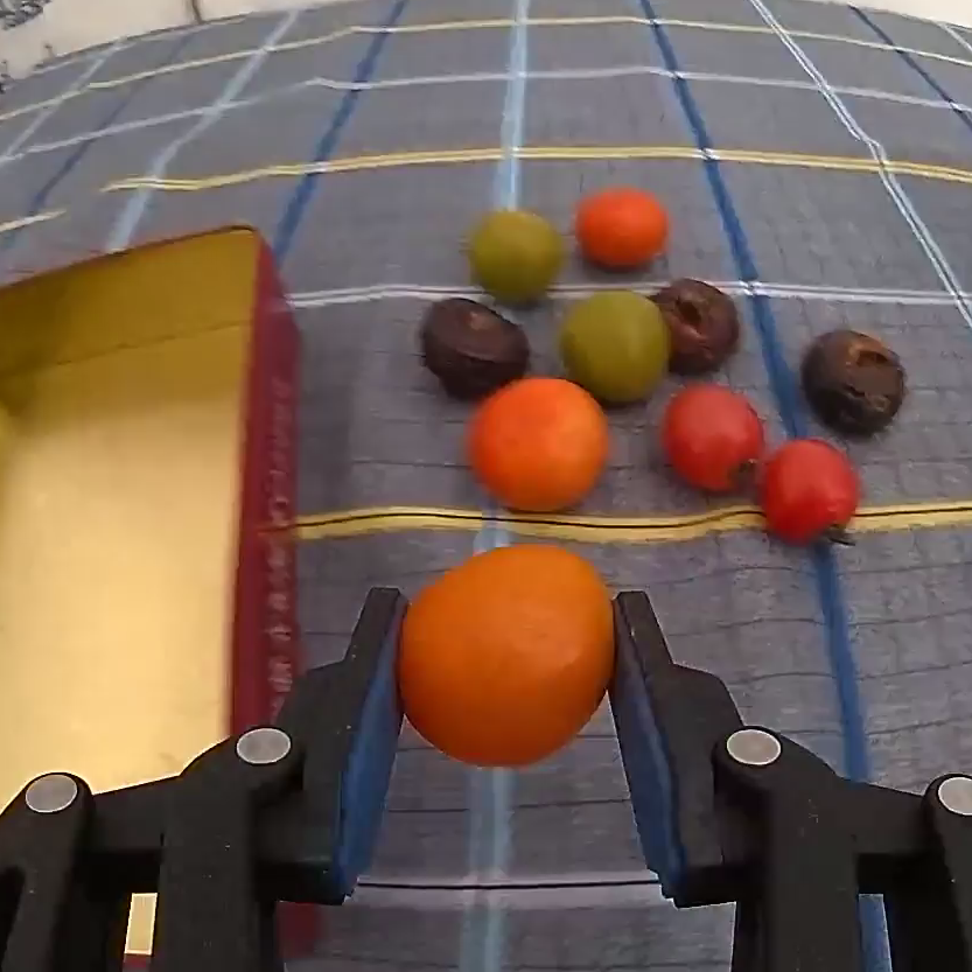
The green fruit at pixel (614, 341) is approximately 36 mm in width.
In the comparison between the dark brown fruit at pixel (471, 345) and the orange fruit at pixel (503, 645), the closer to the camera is the orange fruit.
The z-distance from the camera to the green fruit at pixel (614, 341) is 225 mm.
